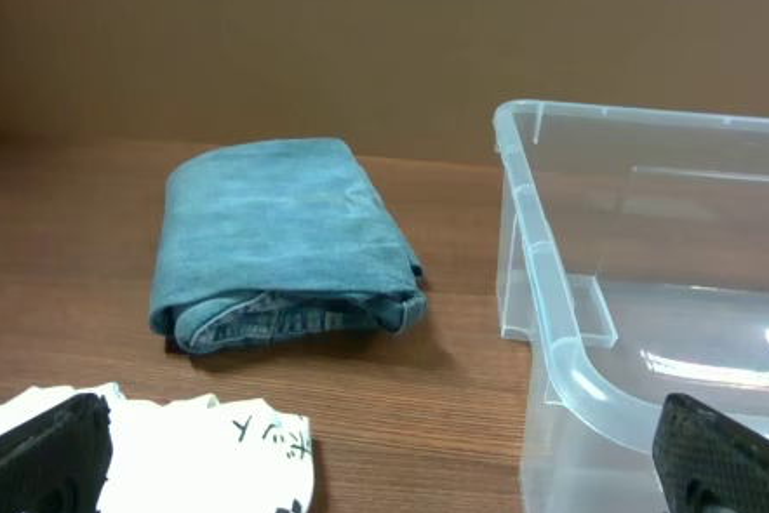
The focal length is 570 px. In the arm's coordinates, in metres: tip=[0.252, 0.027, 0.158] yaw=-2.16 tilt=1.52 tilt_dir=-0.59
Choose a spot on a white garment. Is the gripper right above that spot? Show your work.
White garment: at (209, 472)
Going straight down, the gripper lands: below the picture
Offset right in the picture ~ -0.071 m
Offset up in the picture ~ 0.092 m
Picture right, in the arm's axes = (cos(yaw), sin(yaw)) = (cos(-2.16), sin(-2.16)) = (-0.556, -0.831)
Picture up, in the arm's axes = (-sin(yaw), cos(yaw)) = (0.831, -0.556)
Move = offset right * picture right + offset up * picture up = -0.071 * (-0.556, -0.831) + 0.092 * (0.831, -0.556) = (0.116, 0.008) m
New position = tip + move = (0.252, 0.027) + (0.116, 0.008) = (0.368, 0.035) m
Distance to move = sqrt(0.116**2 + 0.008**2) = 0.116 m
Lined up (within 0.02 m)? 0.116 >= 0.02, so no
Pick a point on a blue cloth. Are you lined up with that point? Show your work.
Blue cloth: at (287, 258)
Going straight down, the gripper lands: below the picture
Offset right in the picture ~ -0.059 m
Offset up in the picture ~ 0.234 m
Picture right, in the arm's axes = (cos(yaw), sin(yaw)) = (cos(-2.16), sin(-2.16)) = (-0.556, -0.831)
Picture up, in the arm's axes = (-sin(yaw), cos(yaw)) = (0.831, -0.556)
Move = offset right * picture right + offset up * picture up = -0.059 * (-0.556, -0.831) + 0.234 * (0.831, -0.556) = (0.227, -0.081) m
New position = tip + move = (0.252, 0.027) + (0.227, -0.081) = (0.479, -0.054) m
Distance to move = sqrt(0.227**2 + (-0.081)**2) = 0.241 m
Lined up (within 0.02 m)? 0.241 >= 0.02, so no
